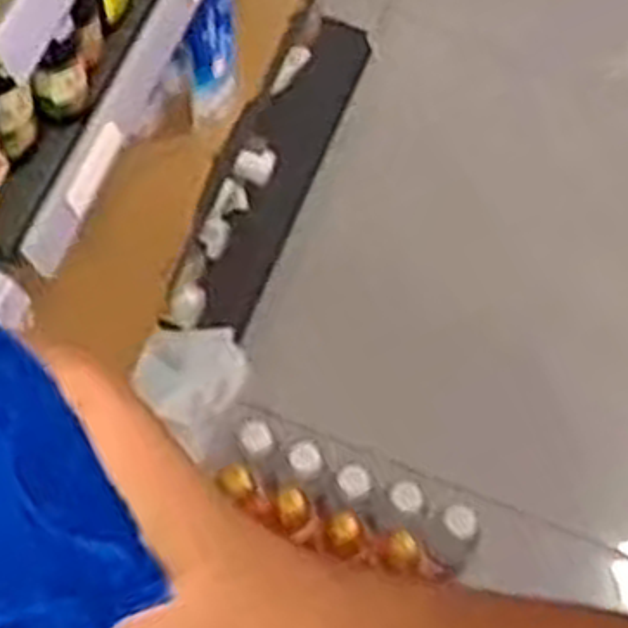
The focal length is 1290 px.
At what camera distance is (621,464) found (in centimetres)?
207.4

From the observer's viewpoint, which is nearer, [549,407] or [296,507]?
[296,507]

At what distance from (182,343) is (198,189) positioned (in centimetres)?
21.1

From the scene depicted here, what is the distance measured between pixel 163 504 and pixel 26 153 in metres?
0.798

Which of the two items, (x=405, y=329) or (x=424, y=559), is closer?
(x=424, y=559)

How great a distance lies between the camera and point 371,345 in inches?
88.70

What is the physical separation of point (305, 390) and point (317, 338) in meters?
0.094

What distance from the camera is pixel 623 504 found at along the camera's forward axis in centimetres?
208.1

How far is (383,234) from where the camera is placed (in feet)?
7.252

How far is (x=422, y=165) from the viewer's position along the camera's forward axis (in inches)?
84.97

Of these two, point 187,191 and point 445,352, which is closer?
point 187,191

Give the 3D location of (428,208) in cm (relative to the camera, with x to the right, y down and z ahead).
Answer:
(19.2, -17.9, 217.1)

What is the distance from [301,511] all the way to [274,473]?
0.064 m

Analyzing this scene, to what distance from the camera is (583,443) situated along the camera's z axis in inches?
82.99

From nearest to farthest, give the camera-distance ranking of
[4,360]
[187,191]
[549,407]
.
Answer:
[4,360]
[187,191]
[549,407]

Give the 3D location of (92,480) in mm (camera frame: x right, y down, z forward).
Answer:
(-56, 42, 331)

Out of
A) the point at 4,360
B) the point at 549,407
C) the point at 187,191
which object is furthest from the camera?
the point at 549,407

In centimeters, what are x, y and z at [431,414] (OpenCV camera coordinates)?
(20.1, 16.9, 224.9)

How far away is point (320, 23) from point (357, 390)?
0.687m

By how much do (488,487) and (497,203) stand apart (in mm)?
479

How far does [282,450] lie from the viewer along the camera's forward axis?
1535 mm

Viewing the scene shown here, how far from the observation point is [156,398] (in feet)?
5.007

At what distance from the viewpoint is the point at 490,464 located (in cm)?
221.4
